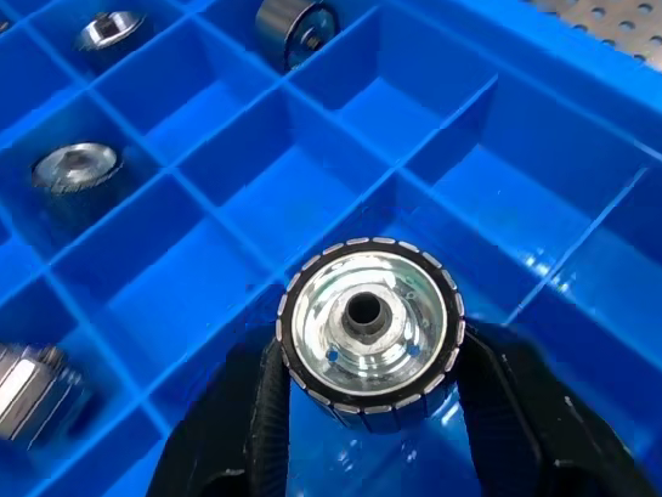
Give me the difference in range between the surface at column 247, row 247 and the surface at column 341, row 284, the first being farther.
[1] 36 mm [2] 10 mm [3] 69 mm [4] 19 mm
[3]
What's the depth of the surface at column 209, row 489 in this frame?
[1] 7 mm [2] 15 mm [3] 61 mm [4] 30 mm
[3]
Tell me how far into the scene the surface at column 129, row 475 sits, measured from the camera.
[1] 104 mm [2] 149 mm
[2]
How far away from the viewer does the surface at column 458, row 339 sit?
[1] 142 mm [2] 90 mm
[2]
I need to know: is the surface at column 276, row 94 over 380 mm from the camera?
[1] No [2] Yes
[1]
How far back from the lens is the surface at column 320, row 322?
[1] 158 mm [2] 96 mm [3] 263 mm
[2]
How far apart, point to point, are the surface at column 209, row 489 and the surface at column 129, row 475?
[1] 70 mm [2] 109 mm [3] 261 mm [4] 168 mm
[2]
